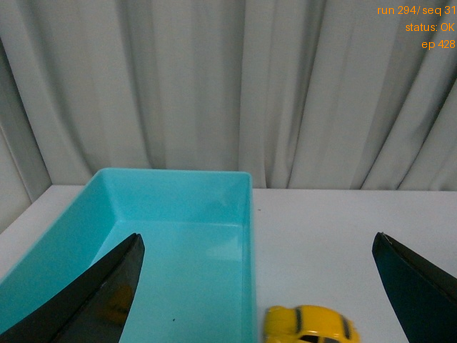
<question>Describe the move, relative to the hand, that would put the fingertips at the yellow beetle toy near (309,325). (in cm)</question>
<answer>right by 7.6, down by 21.5 and forward by 10.1</answer>
